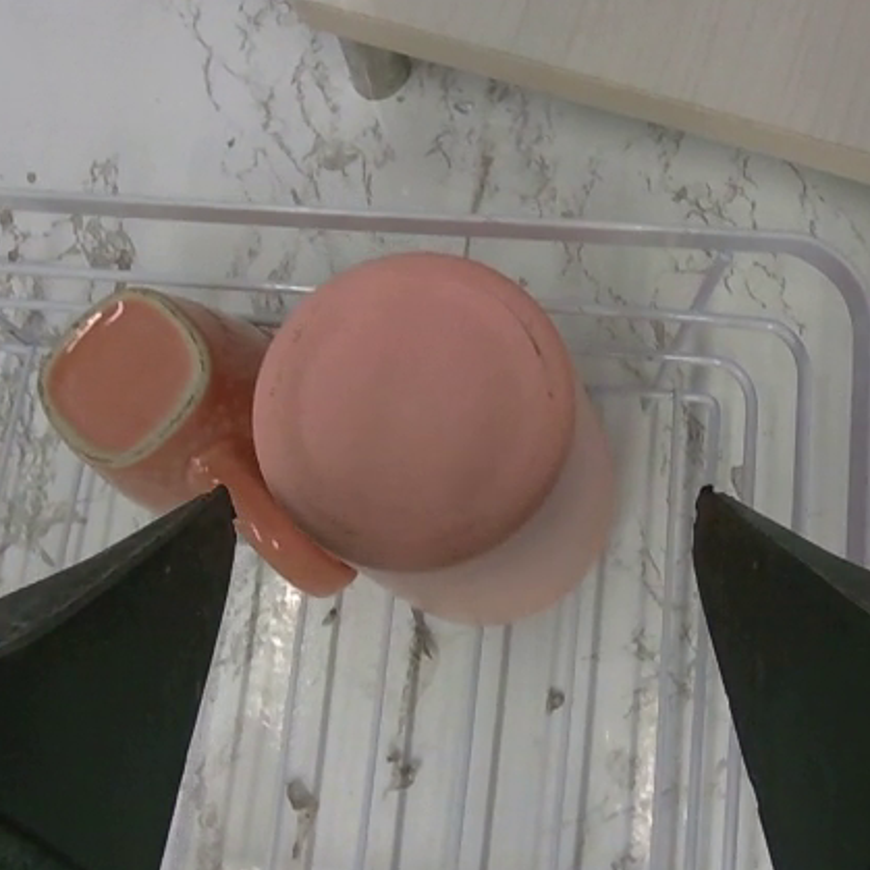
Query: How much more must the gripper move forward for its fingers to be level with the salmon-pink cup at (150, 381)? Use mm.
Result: 53 mm
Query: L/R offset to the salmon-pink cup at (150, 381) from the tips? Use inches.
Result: left: 3 in
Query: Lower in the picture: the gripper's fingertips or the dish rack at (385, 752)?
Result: the dish rack at (385, 752)
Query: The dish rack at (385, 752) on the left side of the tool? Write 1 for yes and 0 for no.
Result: 1
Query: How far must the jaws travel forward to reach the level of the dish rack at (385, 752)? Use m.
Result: 0.01 m
